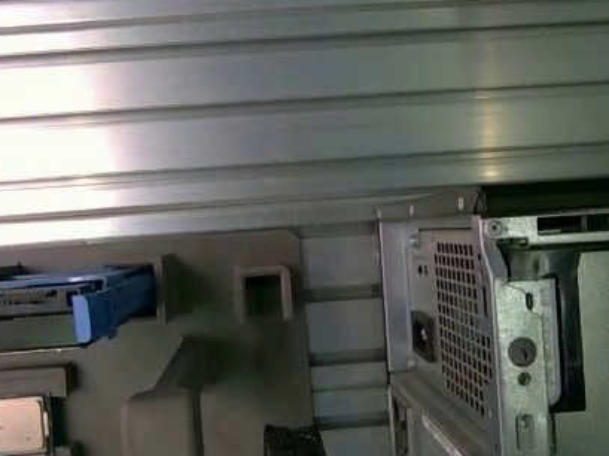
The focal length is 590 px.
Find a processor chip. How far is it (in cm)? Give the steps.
Location: (20, 418)
Edge pixels: (19, 398), (19, 455)
Apparent size = 455 - 398 = 57 px
True size ≈ 3.3 cm
Distance from the camera = focal length · true size / apparent size = 590 · 3.3 / 57 = 34.2 cm
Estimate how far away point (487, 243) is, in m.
0.20
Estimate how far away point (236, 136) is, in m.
0.37
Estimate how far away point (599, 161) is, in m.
0.38
